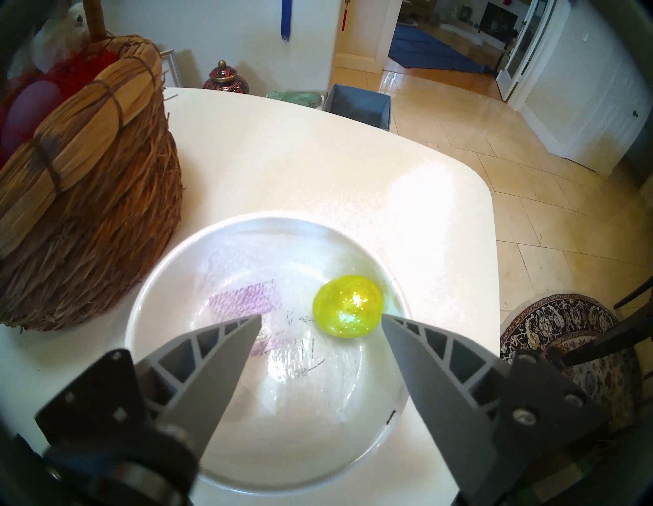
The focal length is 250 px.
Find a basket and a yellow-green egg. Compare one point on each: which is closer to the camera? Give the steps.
Basket: at (88, 218), depth ≈ 10.2 cm
Yellow-green egg: at (348, 306), depth ≈ 12.9 cm
Comparison: 10.2 < 12.9
Closer to the camera: basket
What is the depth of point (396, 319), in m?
0.109
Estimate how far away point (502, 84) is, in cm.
250.0
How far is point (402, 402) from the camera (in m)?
0.104
